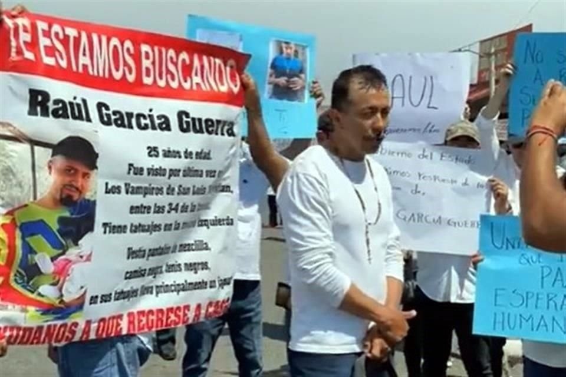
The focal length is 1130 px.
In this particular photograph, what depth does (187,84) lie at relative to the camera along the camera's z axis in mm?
3697

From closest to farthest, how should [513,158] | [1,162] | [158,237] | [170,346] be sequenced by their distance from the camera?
[1,162] < [158,237] < [513,158] < [170,346]

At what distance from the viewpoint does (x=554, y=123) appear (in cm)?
254

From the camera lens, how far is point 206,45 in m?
3.79

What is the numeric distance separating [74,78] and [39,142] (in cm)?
23

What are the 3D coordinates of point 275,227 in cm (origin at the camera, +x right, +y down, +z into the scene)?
(-16, 77, 2272)

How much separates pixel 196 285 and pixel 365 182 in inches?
26.1

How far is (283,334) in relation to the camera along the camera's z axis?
30.5 ft

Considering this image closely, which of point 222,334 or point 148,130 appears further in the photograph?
point 222,334

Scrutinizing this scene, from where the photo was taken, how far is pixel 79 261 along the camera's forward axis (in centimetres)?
331

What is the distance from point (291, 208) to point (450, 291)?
98.9 inches

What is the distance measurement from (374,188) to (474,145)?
85.9 inches

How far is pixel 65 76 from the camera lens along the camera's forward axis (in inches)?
128

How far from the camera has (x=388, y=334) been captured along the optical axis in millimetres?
3676

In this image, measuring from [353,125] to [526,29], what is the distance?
101 inches

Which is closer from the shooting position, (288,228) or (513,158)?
(288,228)

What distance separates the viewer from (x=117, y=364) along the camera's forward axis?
142 inches

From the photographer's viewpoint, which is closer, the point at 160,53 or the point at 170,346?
the point at 160,53

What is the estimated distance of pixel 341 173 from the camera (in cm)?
371

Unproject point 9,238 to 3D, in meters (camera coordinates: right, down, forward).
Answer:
(-0.76, 0.14, 3.13)

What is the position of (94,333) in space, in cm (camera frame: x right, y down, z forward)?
(-57, 44, 342)

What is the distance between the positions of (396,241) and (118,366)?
1.05 m

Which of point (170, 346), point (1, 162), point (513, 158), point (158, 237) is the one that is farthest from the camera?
point (170, 346)
